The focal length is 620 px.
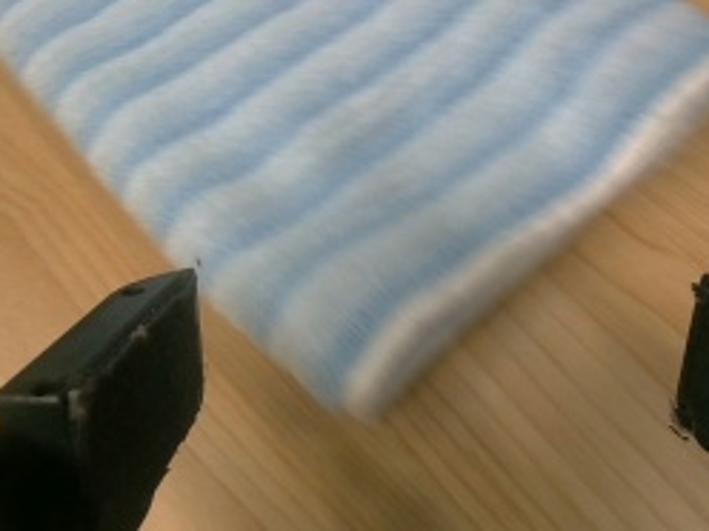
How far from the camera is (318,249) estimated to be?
0.498 ft

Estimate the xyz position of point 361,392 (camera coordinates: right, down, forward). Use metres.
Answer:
(0.002, 0.029, 0.138)

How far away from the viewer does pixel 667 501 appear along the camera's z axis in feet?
0.421

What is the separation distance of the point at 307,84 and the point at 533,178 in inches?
2.68

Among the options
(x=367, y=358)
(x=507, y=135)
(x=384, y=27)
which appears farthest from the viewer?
(x=384, y=27)

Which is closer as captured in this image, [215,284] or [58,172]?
[215,284]

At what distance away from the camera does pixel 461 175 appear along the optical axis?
6.24 inches

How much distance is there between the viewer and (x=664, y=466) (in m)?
0.132

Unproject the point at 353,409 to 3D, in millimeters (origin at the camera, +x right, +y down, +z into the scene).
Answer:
(0, 33, 139)

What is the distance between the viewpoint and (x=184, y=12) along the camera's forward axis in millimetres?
191

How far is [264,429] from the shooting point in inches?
5.48

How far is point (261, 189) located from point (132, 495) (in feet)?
0.314

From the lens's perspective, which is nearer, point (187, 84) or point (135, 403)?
point (135, 403)

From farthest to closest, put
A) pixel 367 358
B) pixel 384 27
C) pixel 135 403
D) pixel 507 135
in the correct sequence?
pixel 384 27 → pixel 507 135 → pixel 367 358 → pixel 135 403

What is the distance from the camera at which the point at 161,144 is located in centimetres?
16.7

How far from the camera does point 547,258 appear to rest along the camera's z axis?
156 millimetres

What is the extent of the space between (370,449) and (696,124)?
13.0 cm

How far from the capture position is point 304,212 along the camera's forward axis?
156 millimetres

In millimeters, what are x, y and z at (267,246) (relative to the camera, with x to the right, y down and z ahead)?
(-21, -4, 152)

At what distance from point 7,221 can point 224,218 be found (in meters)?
0.061

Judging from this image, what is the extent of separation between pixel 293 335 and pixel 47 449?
0.081 meters

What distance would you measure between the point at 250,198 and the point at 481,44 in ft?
0.264
